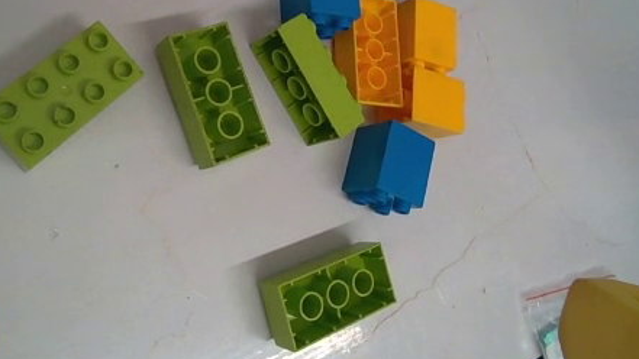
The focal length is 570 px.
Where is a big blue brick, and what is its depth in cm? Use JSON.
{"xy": [389, 168], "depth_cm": 29.1}
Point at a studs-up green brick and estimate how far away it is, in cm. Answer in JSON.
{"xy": [35, 115], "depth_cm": 22.8}
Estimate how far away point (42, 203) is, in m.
0.24
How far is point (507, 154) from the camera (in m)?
0.38
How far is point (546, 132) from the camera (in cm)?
40.4
